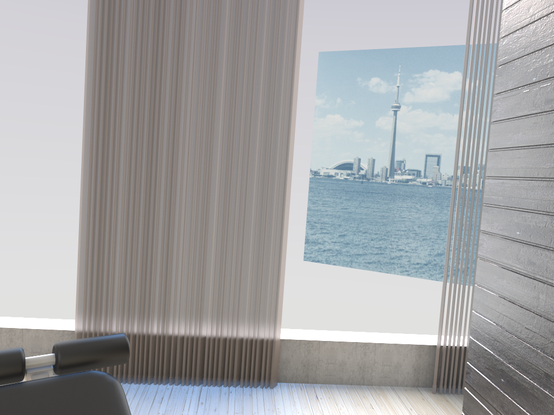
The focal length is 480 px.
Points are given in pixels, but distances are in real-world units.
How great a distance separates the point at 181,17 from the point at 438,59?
100 feet

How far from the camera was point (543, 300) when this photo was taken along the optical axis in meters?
1.76

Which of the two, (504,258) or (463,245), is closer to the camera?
(504,258)

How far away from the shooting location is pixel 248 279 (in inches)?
104

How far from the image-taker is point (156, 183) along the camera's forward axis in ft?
8.50

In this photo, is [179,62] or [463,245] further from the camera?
[463,245]

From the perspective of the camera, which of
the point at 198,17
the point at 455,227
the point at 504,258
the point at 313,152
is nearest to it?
the point at 504,258

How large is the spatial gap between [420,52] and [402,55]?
3.77 feet

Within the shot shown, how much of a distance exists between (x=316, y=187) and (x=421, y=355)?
31.0m

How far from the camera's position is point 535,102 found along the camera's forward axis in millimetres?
1892

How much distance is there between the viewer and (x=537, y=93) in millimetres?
1882

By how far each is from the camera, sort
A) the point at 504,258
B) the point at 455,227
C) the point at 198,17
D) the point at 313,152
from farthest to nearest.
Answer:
the point at 313,152
the point at 455,227
the point at 198,17
the point at 504,258

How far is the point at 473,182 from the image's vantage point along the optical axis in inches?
107

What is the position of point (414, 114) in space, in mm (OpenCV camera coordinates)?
(8796, -5962, 30648)

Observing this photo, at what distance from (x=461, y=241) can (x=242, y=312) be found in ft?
96.7

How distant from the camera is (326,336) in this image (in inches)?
113

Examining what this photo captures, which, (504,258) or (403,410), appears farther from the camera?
(403,410)

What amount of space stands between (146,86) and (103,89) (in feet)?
0.72

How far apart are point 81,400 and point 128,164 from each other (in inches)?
63.7

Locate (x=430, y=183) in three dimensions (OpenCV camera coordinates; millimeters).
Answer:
(9745, -1524, 30377)

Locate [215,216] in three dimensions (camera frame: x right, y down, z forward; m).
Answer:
(-0.34, 0.05, 2.61)

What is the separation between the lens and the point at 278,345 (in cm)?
273

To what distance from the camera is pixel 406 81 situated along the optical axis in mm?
30835
